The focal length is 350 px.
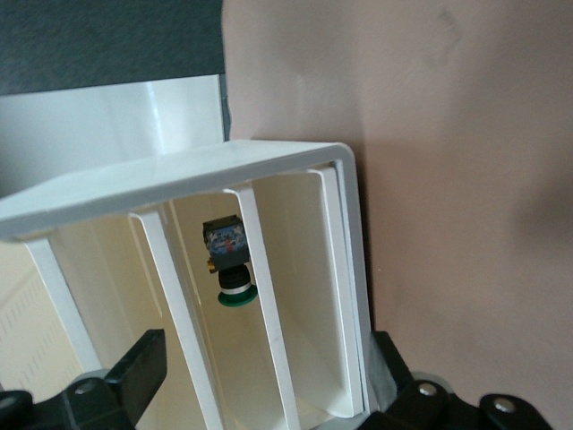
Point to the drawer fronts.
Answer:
(295,296)

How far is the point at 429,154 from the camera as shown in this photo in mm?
202

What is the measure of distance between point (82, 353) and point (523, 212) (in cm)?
28.1

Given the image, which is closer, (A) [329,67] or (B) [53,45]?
(A) [329,67]

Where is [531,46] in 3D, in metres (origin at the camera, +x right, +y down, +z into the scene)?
(0.096, -0.068, 0.136)

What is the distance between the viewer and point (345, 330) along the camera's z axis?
12.26 inches

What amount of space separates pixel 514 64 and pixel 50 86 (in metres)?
2.75

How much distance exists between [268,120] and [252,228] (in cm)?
25.2

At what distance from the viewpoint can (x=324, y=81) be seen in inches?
11.79

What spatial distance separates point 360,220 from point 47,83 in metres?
2.64

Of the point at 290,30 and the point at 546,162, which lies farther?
the point at 290,30

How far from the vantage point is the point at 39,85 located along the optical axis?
7.163 feet

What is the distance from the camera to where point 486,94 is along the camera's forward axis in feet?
0.52

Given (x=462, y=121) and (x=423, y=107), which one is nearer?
(x=462, y=121)

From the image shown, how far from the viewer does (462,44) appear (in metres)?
0.17

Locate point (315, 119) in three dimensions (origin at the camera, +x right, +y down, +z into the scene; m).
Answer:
(0.025, -0.095, 0.331)

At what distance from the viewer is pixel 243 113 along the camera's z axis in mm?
577

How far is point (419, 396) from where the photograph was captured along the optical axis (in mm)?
102

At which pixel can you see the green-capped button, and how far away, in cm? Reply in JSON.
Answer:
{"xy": [233, 267], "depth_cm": 31.5}
